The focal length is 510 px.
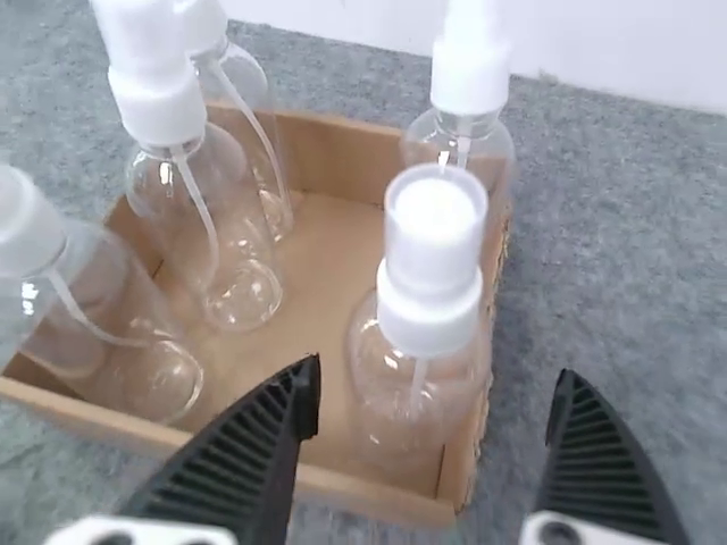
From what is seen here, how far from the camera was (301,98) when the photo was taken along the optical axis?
328 mm

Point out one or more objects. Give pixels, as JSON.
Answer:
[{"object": "boxed bottle", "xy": [431, 267]}]

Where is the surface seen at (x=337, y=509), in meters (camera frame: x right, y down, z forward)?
(-0.014, 0.089, 0.193)

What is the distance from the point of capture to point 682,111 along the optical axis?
0.312 m

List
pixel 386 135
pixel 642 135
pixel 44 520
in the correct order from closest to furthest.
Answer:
1. pixel 44 520
2. pixel 386 135
3. pixel 642 135

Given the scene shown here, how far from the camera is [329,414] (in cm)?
21.9

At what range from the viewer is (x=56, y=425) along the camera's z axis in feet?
0.675

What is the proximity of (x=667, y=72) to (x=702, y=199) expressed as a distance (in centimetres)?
9.9

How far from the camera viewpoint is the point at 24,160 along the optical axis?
0.969 ft

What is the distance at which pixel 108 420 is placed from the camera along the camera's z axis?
0.178m

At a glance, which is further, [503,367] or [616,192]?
[616,192]

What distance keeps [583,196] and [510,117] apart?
0.072m

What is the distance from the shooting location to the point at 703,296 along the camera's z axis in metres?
0.244

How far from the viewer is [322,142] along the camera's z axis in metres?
0.257

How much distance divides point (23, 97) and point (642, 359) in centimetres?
38.6

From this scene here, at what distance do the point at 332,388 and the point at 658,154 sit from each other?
0.224 metres

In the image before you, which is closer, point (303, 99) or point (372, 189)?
point (372, 189)

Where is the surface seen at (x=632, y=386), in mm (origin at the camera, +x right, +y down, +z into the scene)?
(111, 49, 221)
